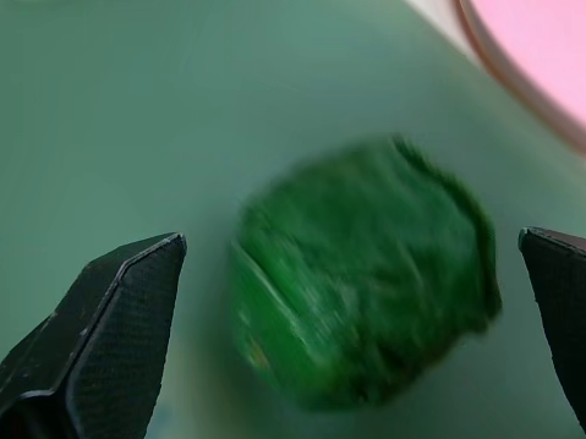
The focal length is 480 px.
Given the ball at 365,264 and the point at 109,400, the farther one from the lens is the ball at 365,264.
Out of the point at 575,317 and the point at 477,95, the one further from the camera is the point at 477,95.
From the look of it, the point at 442,254 is 0.098 metres from the camera.
The point at 564,164 sits 0.158 metres from the camera.
The ball at 365,264 lies at a distance from the point at 374,240 of about 0.006 metres.
